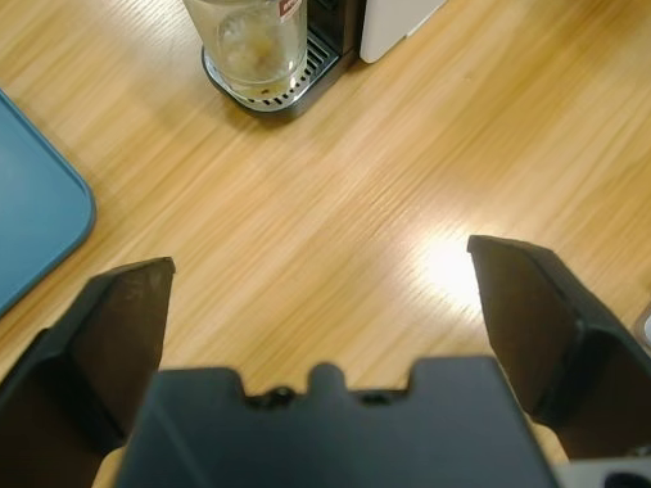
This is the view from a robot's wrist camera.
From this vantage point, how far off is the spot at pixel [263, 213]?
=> 0.286 metres
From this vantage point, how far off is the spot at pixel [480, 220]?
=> 0.287 metres
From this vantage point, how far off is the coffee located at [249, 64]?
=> 0.245 metres
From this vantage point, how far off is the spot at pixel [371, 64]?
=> 0.316 metres
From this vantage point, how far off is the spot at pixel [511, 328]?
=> 0.097 metres
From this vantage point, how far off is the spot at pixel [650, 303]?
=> 0.273 metres
